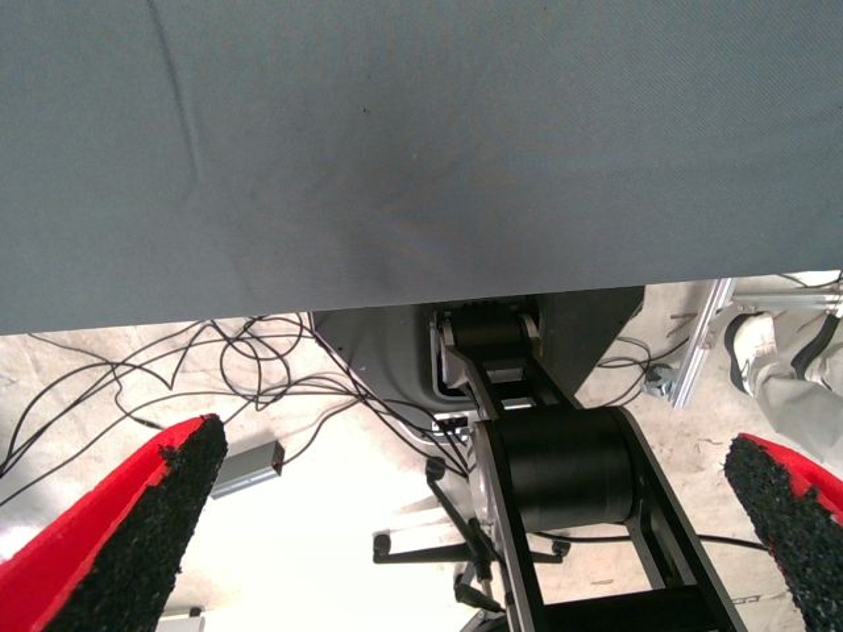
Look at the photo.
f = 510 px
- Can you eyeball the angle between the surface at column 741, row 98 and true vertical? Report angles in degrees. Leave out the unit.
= 90
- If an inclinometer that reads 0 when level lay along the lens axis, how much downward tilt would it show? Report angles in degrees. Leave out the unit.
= 59
